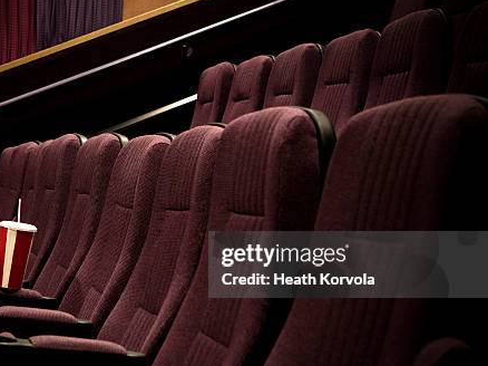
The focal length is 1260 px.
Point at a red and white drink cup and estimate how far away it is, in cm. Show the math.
Pixel: (13, 253)
Opposite edges: (7, 289), (18, 222)
Span in the image = √((18 - 7)² + (289 - 222)²) = 68 px
Physical span ≈ 19.0 cm
Distance = focal length × physical span / span in the image = 1260 × 19.0 / 68 = 352.1 cm
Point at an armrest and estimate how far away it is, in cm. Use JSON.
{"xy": [55, 358], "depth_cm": 259.8}
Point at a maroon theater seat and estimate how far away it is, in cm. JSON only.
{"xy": [202, 321], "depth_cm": 256.4}
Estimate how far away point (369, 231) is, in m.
2.094
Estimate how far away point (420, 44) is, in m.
3.900
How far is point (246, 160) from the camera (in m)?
2.495
